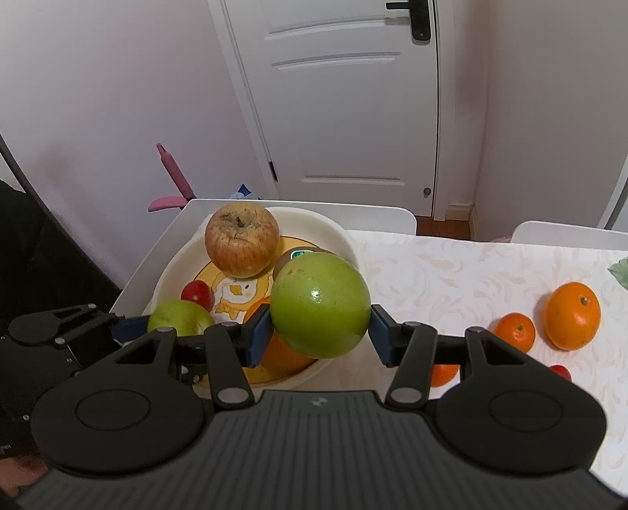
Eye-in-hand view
220 cm — is the spot at column 251, row 146 closer than that to the camera? Yep
How far is it from the spot at column 171, row 230 over to the spot at column 155, row 84, in cm? Tell me briefly. roughly 70.9 cm
What is the distance between the camera and the spot at column 261, row 41, in cm? Tell me briefly. Roughly 89.8 cm.
Give an estimate of the distance between the spot at column 513, row 217 and the spot at column 362, row 384. I need it in cm. Tell me briefly. About 71.2 cm apart.
Which one is more in the foreground, the spot at column 171, row 230 or the spot at column 513, row 217? Tell me briefly. Looks like the spot at column 171, row 230.
In this picture, how far from the camera is the spot at column 362, row 384, in cm? Tell me briefly. Looks like 20.7 cm.
